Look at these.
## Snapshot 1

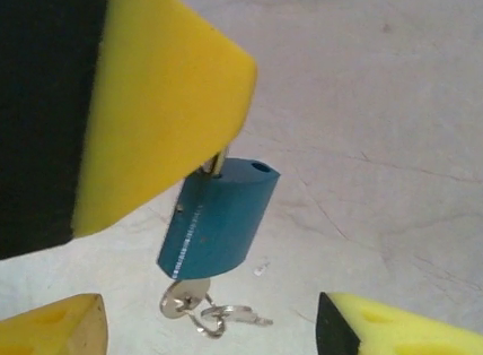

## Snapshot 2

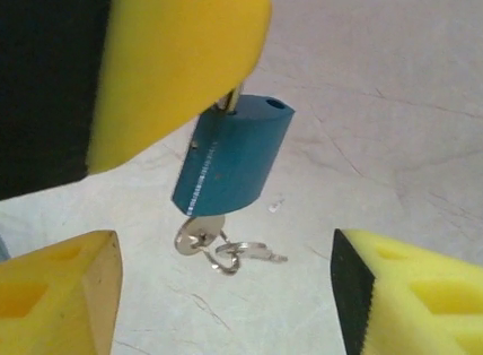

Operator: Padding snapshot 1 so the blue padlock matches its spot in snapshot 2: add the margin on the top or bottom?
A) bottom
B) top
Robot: A
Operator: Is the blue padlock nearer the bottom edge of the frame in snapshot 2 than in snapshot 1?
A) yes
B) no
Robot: B
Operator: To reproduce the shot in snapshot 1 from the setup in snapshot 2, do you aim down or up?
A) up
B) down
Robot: A
